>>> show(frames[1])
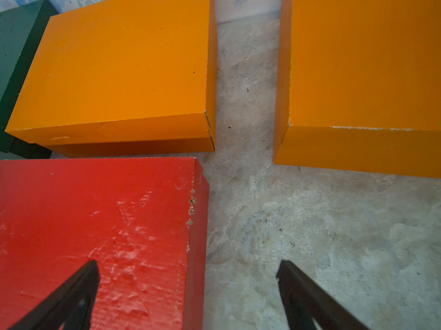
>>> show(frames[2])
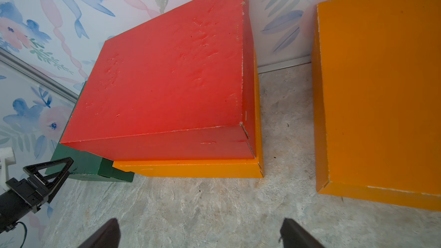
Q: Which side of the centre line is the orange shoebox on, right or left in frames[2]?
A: right
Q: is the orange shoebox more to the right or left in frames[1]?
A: left
